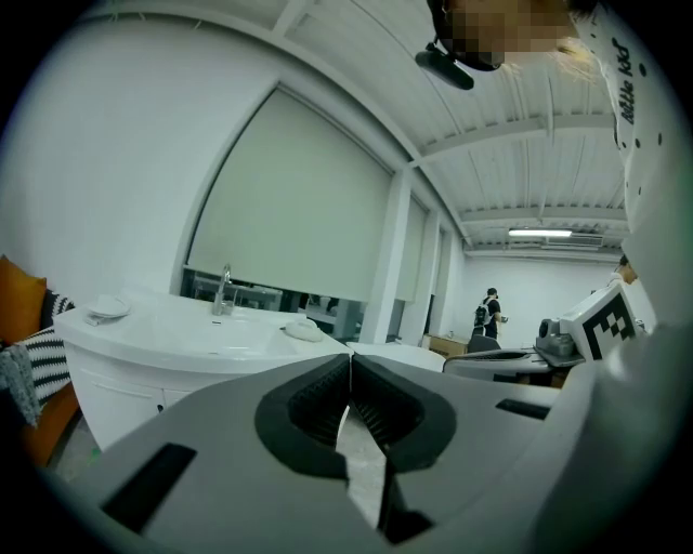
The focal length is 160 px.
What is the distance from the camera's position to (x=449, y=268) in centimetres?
291.3

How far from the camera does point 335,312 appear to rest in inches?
80.98

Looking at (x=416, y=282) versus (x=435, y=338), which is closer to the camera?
(x=435, y=338)

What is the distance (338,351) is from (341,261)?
90.6cm

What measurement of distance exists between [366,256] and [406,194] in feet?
3.143

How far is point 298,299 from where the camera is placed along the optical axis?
1.239 m

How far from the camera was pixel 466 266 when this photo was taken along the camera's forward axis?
12.505ft

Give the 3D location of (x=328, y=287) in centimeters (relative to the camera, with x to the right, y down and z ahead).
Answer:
(-15.6, 10.9, 137.5)

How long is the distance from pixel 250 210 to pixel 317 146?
80.2 centimetres

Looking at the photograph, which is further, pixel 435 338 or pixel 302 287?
pixel 435 338

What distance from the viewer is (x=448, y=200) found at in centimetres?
228.5

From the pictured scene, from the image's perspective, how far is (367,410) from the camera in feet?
0.242

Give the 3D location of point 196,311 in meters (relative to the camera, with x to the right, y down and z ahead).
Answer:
(-0.712, 0.174, 0.602)

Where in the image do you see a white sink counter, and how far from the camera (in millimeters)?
(205, 344), 474 millimeters

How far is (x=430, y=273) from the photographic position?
2354 mm

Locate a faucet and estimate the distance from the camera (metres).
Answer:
(219,295), 0.660 metres

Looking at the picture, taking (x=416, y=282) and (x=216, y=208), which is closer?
(x=216, y=208)

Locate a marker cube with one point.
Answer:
(611, 320)

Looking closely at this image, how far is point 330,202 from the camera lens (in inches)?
51.45

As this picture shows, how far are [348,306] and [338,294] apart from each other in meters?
0.550
